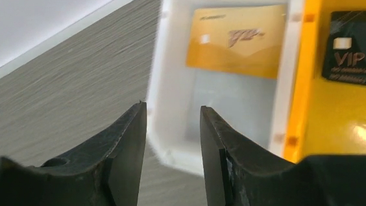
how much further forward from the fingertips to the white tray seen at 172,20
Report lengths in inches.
Approx. 4.9 in
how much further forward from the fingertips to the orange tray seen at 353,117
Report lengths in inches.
Approx. 1.9 in
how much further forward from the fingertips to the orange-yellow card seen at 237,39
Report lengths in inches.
Approx. 4.5 in
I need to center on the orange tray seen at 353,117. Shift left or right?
Right
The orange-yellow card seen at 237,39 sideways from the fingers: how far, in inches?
Right by 2.4 in
